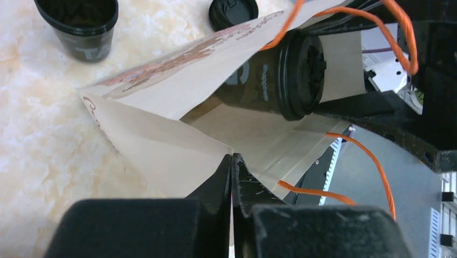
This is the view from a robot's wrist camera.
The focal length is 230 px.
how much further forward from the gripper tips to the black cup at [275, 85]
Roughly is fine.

3 inches

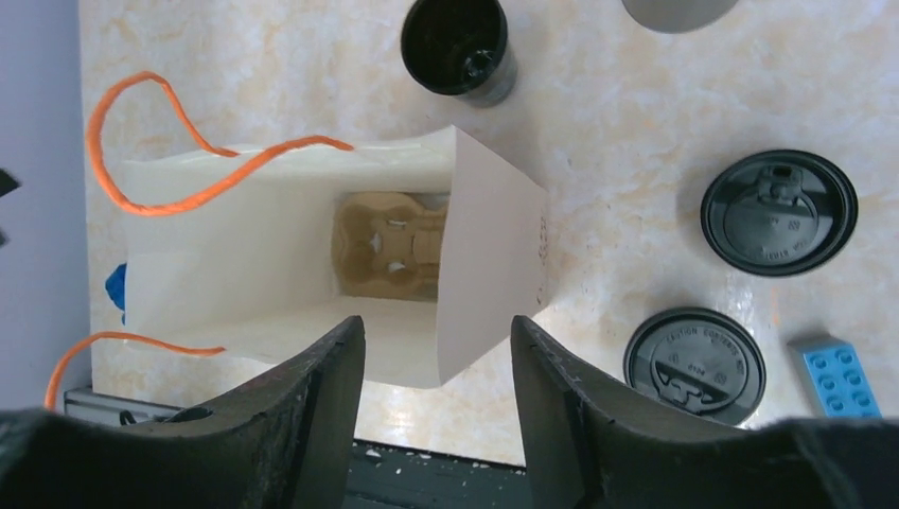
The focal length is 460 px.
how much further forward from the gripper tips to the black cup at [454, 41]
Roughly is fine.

14 inches

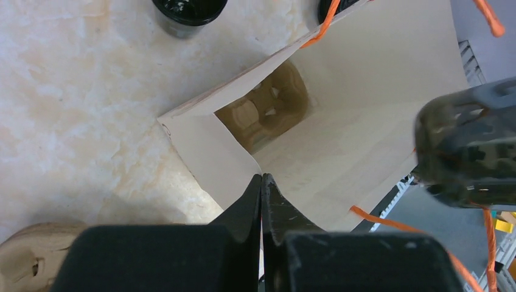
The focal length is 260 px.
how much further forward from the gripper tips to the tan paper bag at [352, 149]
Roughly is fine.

4 inches

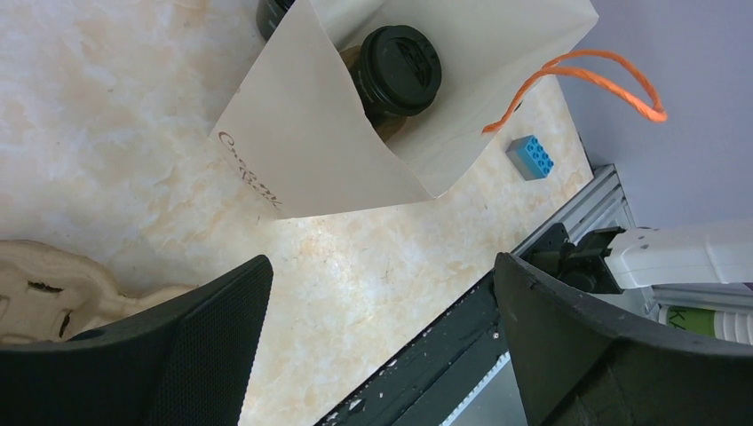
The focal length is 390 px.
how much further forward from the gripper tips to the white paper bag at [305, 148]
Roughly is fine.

4 inches

